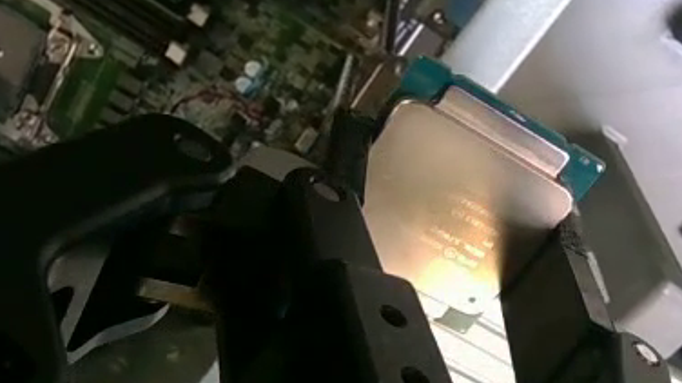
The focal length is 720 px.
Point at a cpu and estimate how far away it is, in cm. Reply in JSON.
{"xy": [477, 202], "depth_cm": 14.6}
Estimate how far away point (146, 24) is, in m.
0.318
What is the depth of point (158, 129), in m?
0.105
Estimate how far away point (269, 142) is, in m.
0.350
